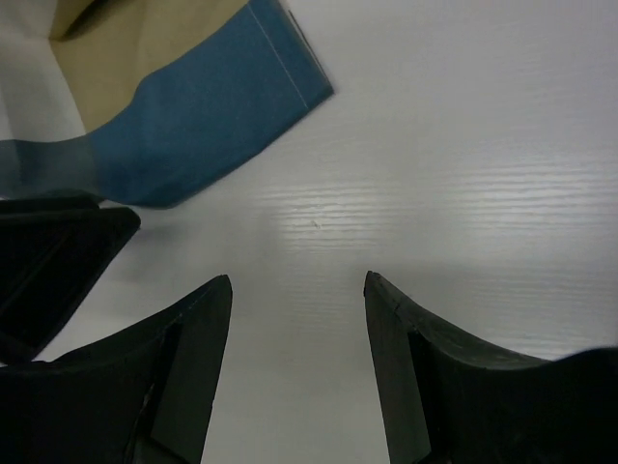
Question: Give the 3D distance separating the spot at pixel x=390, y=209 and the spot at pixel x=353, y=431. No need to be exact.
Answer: Roughly 0.14 m.

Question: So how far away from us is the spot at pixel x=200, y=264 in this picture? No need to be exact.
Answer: I'd say 0.28 m.

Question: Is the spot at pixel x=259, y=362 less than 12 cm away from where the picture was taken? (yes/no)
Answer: no

